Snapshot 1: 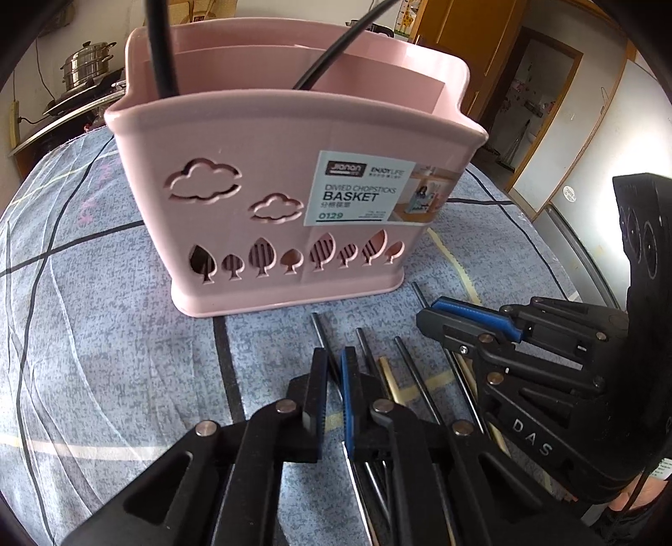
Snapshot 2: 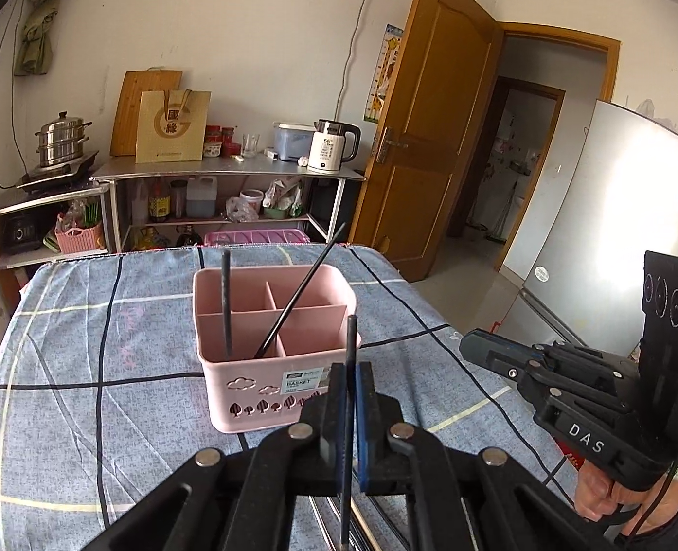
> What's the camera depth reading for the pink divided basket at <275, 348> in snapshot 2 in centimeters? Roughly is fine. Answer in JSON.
{"result_cm": 27}
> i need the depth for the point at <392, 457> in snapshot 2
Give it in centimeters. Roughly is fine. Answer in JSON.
{"result_cm": 7}
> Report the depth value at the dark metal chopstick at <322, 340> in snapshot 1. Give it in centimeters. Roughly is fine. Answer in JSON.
{"result_cm": 13}
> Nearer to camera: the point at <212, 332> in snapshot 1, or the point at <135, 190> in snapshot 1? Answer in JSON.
{"result": "point at <135, 190> in snapshot 1"}
